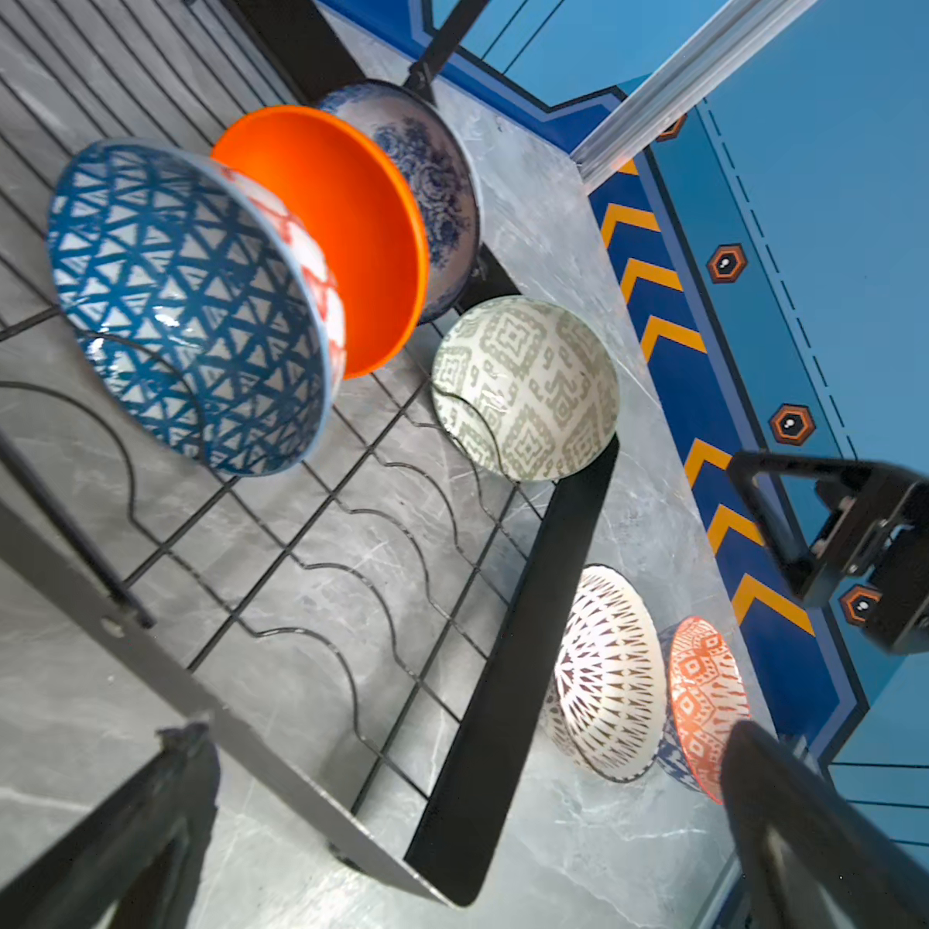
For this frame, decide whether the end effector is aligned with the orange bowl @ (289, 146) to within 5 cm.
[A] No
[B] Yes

A

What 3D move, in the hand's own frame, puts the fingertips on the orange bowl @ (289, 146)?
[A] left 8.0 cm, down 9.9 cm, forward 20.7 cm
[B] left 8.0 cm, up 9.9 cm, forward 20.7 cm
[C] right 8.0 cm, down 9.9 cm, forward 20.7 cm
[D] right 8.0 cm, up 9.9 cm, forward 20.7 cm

B

